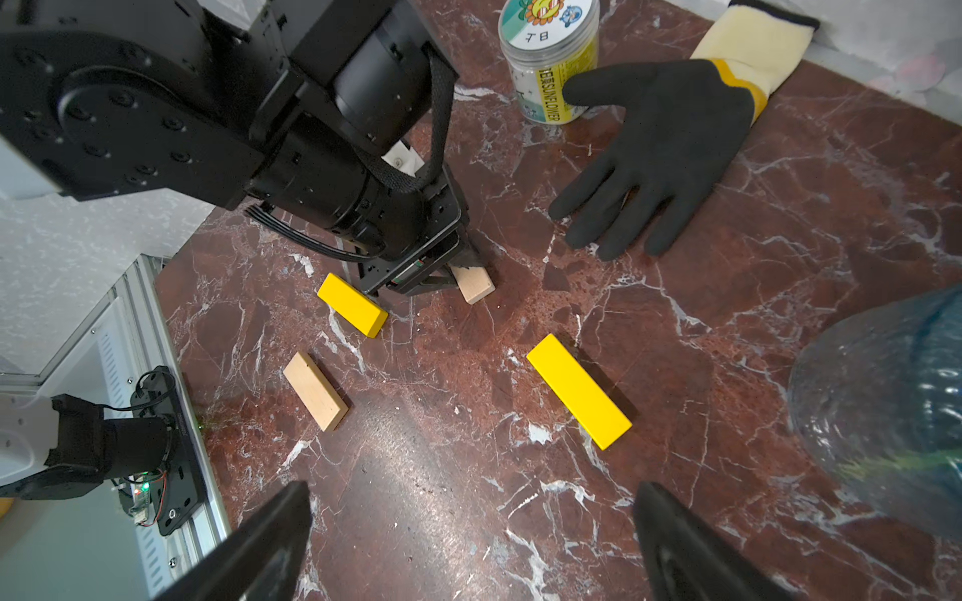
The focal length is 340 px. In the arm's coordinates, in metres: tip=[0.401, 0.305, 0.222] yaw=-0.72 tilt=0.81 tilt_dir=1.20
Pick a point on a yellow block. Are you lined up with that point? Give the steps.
Yellow block: at (559, 368)
Spot straight below the gripper: (557, 437)
Offset right in the picture ~ 0.007 m
Offset up in the picture ~ 0.053 m
Picture right, in the arm's axes = (cos(yaw), sin(yaw)) = (cos(-0.72), sin(-0.72)) = (0.752, -0.659)
Picture up, in the arm's axes = (-sin(yaw), cos(yaw)) = (0.659, 0.752)
Move = offset right * picture right + offset up * picture up = 0.007 * (0.752, -0.659) + 0.053 * (0.659, 0.752) = (0.040, 0.035) m
New position = tip + move = (0.401, 0.305) + (0.040, 0.035) = (0.441, 0.340) m
Distance to move = sqrt(0.040**2 + 0.035**2) = 0.053 m
Lined up (within 0.02 m)? 0.053 >= 0.02, so no
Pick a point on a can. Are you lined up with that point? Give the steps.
Can: at (546, 30)
Spot straight below the gripper: (557, 437)
Offset right in the picture ~ 0.022 m (as if seen from straight overhead; perspective puts the point's pixel left of the landing spot)
Offset up in the picture ~ 0.303 m
Picture right, in the arm's axes = (cos(yaw), sin(yaw)) = (cos(-0.72), sin(-0.72)) = (0.752, -0.659)
Picture up, in the arm's axes = (-sin(yaw), cos(yaw)) = (0.659, 0.752)
Move = offset right * picture right + offset up * picture up = 0.022 * (0.752, -0.659) + 0.303 * (0.659, 0.752) = (0.216, 0.213) m
New position = tip + move = (0.401, 0.305) + (0.216, 0.213) = (0.617, 0.518) m
Distance to move = sqrt(0.216**2 + 0.213**2) = 0.303 m
Lined up (within 0.02 m)? 0.303 >= 0.02, so no
